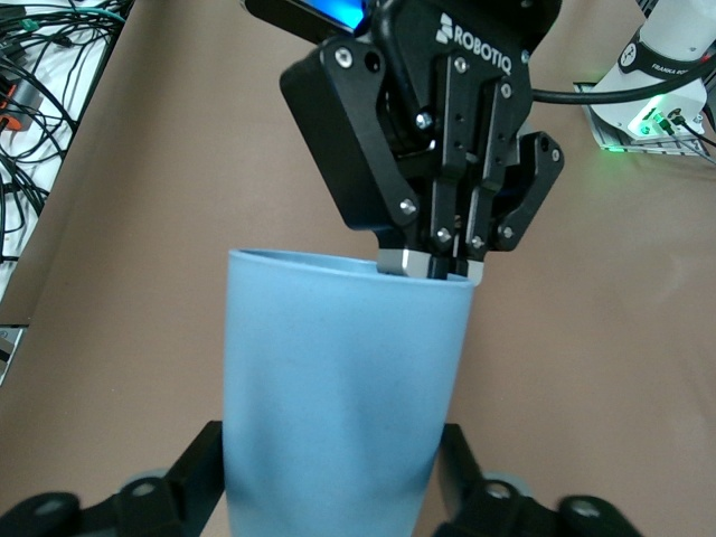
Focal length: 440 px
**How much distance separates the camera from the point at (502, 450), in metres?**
0.52m

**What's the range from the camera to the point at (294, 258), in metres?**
0.14m

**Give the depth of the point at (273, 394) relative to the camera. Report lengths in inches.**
4in

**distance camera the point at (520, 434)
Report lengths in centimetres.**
53cm

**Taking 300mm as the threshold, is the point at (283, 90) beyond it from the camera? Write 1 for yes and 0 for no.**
0

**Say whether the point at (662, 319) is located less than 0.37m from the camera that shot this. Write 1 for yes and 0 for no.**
0

